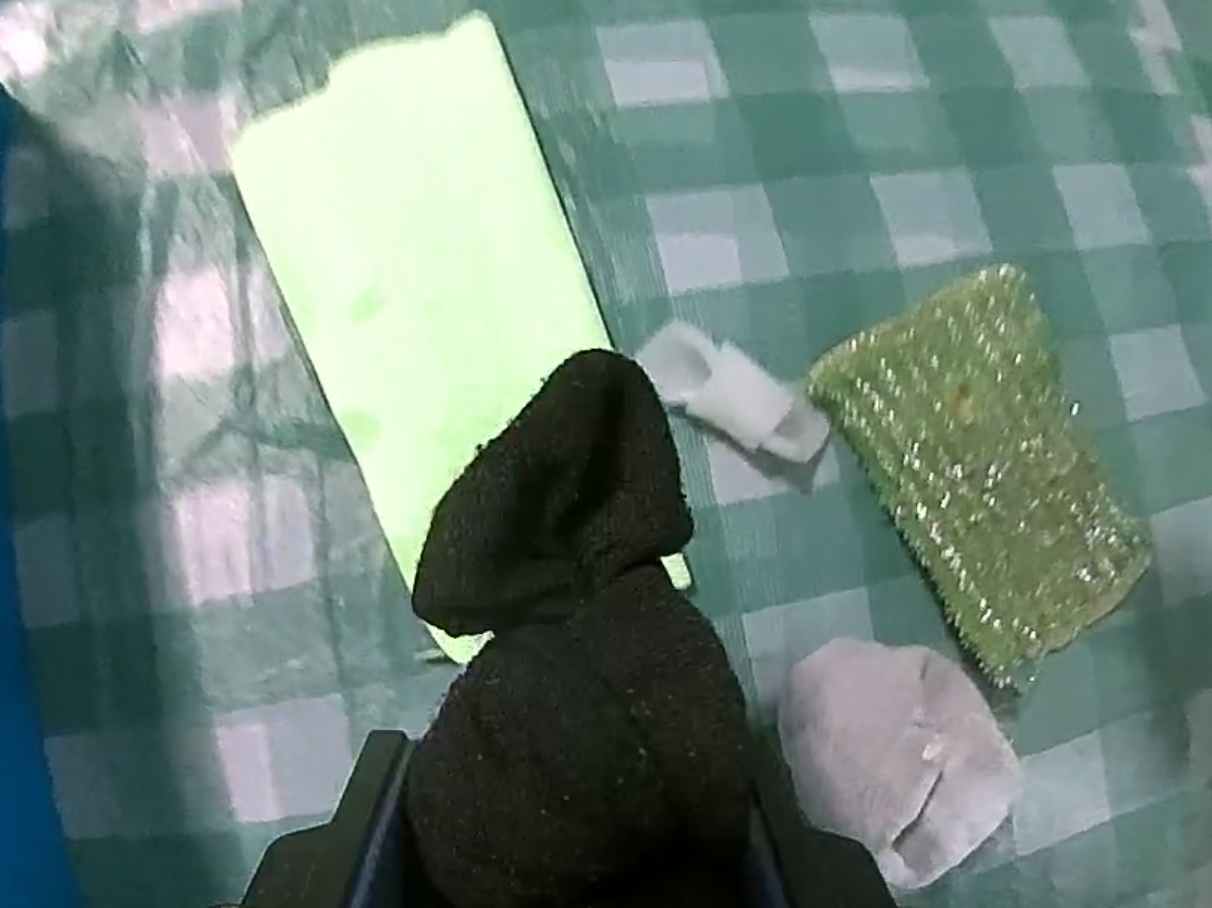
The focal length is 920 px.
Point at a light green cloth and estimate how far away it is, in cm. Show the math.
Pixel: (419, 259)
Endpoints: (302, 346), (574, 239)
Size in pixels = sqrt((574 - 302)^2 + (346 - 239)^2) = 292 px
Real size ≈ 7.7 cm
Depth = focal length * real size / size in pixels = 920 * 7.7 / 292 = 24.3 cm
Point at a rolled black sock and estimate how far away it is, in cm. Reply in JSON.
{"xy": [569, 678], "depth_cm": 9.9}
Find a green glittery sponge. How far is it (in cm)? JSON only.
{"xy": [988, 468], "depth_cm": 22.9}
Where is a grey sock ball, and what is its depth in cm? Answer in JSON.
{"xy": [898, 753], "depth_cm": 18.9}
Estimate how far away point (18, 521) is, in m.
0.223
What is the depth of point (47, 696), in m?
0.219
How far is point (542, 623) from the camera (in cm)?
10.5
